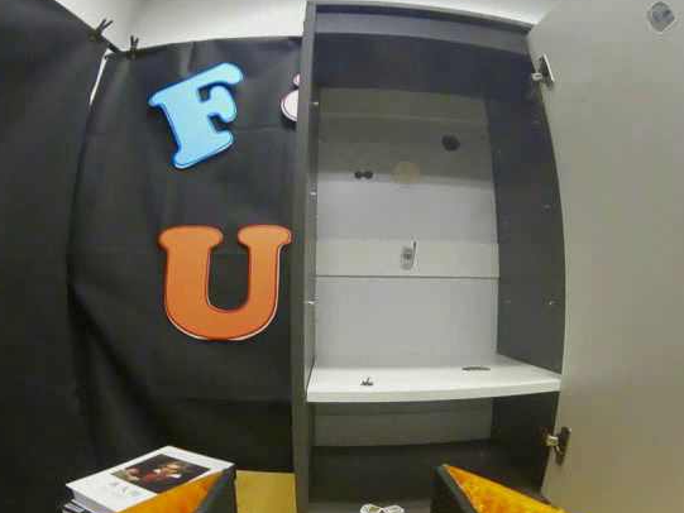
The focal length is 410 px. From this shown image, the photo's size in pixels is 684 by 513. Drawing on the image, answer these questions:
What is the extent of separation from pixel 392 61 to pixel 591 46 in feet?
1.12

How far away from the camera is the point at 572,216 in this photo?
46.3cm

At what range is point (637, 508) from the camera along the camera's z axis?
0.806ft

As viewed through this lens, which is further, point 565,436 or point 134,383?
point 134,383

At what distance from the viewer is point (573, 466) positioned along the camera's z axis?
1.254 ft

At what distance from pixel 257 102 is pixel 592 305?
3.162 ft

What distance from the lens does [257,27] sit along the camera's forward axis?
45.87 inches

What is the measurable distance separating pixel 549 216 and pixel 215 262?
681 millimetres

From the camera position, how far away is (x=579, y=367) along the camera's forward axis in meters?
0.42

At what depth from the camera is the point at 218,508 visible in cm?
10.8

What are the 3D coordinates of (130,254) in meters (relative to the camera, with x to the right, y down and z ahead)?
(-0.491, -0.016, 0.855)

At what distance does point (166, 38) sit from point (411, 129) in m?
1.03

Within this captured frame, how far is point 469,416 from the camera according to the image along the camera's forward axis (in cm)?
65.6

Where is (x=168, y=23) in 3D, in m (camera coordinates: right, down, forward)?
(-0.631, -1.001, 1.165)

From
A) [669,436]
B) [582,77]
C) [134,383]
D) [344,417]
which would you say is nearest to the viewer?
[669,436]

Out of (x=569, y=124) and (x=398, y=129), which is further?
(x=398, y=129)

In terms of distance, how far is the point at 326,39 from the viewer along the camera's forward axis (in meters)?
0.54

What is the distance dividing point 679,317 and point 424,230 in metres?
0.51

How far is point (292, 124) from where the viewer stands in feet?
3.24

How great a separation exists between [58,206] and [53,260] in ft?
0.49

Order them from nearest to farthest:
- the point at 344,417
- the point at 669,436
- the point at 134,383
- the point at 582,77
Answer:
the point at 669,436, the point at 582,77, the point at 344,417, the point at 134,383

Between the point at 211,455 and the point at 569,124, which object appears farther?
the point at 211,455

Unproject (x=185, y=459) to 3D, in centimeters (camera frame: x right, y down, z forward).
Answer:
(-28.2, 40.0, 59.4)
